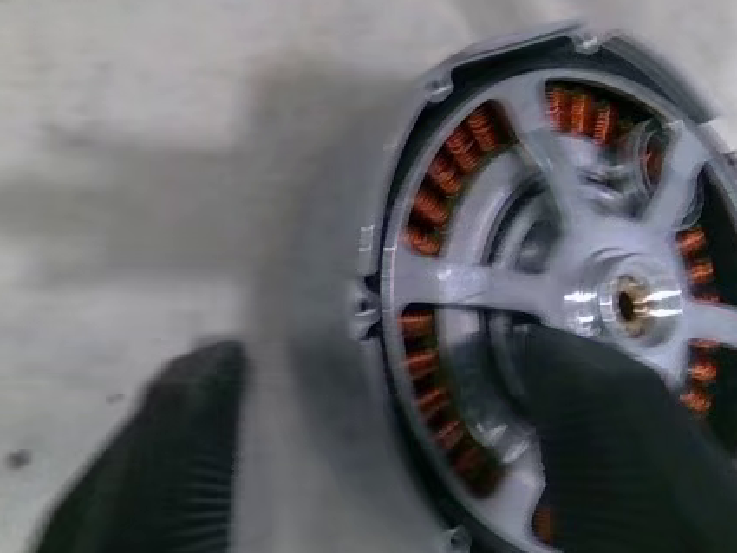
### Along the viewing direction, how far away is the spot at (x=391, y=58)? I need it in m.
approximately 0.138 m

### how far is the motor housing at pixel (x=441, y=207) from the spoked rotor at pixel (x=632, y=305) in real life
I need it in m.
approximately 0.040 m

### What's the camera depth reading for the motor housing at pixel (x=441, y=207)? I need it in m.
approximately 0.116 m

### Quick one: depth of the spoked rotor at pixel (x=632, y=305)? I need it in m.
approximately 0.125 m

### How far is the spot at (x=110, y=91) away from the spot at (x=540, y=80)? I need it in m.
approximately 0.074 m

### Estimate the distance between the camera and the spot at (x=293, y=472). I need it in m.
approximately 0.113 m

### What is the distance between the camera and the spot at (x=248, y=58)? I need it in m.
approximately 0.123 m

